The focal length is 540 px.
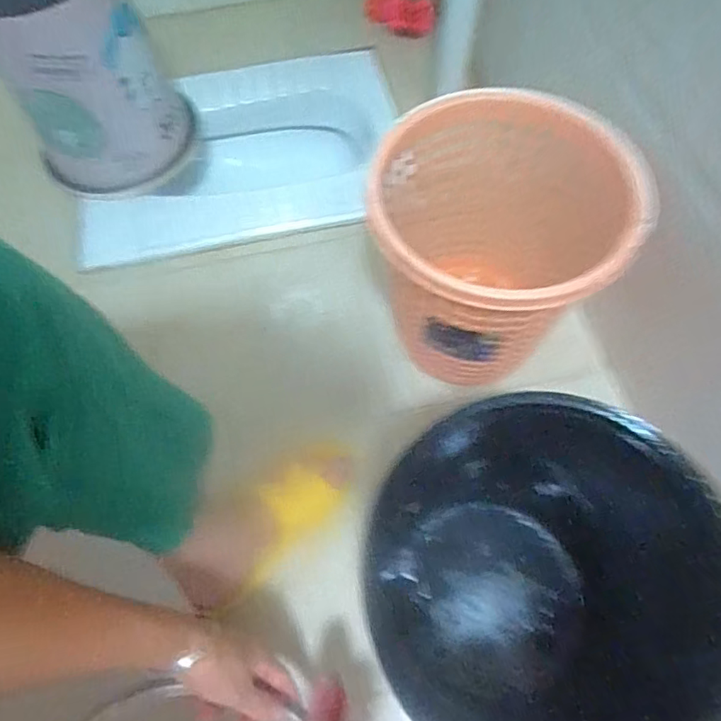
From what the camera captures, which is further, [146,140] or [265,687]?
[146,140]

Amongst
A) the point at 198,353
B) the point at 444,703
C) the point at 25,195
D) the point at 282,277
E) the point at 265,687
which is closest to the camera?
the point at 265,687

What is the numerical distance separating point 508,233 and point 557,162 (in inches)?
4.34

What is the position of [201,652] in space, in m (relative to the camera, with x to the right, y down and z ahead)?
(-0.120, 0.221, 0.409)

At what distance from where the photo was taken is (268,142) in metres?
1.083

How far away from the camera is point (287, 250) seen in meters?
0.855

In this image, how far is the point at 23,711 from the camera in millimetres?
539

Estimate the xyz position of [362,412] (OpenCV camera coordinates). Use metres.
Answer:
(0.002, 0.066, 0.685)

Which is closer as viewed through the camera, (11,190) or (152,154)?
(152,154)

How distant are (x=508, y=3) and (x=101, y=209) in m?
0.734

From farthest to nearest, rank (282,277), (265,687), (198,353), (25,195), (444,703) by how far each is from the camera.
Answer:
(25,195)
(282,277)
(198,353)
(444,703)
(265,687)

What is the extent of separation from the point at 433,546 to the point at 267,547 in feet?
0.622

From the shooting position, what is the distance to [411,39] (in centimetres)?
108.7

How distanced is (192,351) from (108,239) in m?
0.382

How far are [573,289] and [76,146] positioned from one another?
2.523 ft

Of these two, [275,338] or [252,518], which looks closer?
[252,518]

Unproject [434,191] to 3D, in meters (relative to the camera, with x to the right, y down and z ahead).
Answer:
(0.089, -0.203, 0.651)

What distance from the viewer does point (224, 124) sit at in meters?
1.035

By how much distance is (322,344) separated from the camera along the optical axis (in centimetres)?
74.3

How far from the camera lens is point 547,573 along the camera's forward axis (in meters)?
0.602

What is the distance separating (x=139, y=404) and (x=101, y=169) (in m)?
0.576

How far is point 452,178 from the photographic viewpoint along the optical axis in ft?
2.103

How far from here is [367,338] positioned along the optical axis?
2.405 ft
